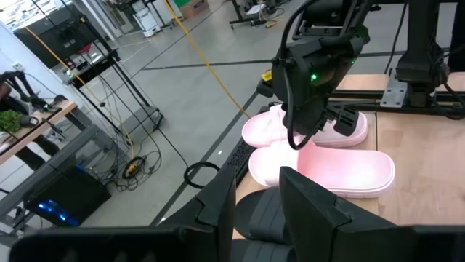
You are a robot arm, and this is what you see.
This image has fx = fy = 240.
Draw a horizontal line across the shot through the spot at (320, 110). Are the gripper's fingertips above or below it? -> below
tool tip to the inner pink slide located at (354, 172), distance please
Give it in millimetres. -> about 323 mm
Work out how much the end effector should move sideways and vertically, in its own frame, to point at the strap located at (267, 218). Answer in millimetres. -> right 36 mm; down 175 mm
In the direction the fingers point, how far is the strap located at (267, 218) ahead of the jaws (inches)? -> about 7 in
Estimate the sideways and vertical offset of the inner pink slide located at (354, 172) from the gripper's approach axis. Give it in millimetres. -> right 180 mm; down 130 mm
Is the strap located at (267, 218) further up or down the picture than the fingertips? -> down
